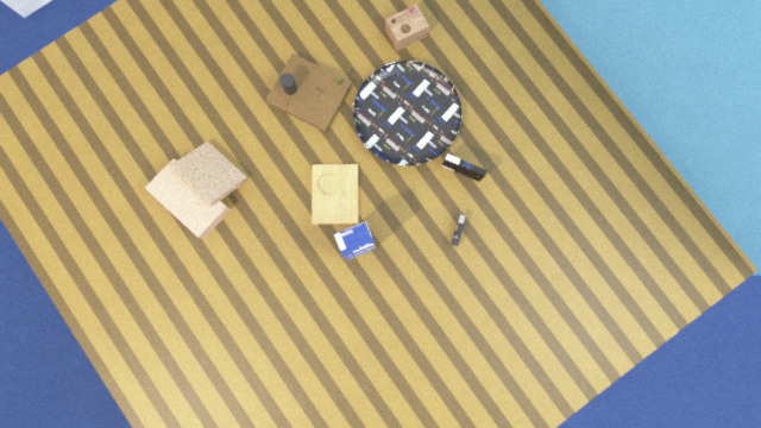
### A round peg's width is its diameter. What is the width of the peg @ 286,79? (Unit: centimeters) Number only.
2.6

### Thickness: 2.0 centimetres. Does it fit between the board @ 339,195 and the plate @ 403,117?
Yes.

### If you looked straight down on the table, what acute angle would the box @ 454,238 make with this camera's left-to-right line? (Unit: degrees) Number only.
73

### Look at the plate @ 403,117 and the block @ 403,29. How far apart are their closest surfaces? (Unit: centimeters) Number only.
2.9

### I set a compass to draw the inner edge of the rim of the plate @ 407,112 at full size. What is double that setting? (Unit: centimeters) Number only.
19.9

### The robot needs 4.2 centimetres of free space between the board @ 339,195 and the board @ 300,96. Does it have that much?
Yes.

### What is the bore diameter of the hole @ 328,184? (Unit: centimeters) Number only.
4.2

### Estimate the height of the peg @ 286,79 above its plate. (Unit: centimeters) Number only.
4.1

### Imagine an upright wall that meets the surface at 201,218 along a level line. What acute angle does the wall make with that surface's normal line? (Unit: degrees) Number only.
0

